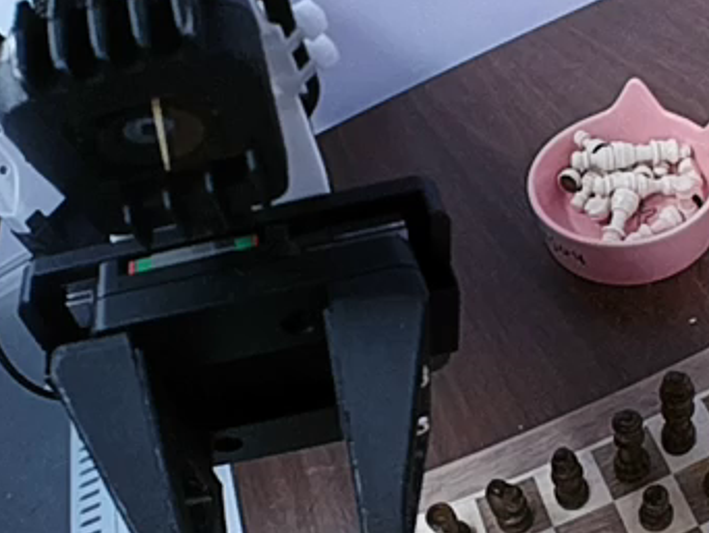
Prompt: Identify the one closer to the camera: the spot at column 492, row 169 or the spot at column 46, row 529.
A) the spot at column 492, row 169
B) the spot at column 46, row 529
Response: B

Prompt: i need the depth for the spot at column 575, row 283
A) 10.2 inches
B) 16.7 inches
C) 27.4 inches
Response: B

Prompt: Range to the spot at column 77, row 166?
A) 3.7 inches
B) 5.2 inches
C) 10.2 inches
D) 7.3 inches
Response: A

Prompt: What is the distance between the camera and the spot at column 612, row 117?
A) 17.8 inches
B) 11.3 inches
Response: A

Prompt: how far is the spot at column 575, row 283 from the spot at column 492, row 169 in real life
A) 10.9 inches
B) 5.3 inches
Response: B

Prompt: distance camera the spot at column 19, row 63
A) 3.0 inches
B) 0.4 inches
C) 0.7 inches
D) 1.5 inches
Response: A

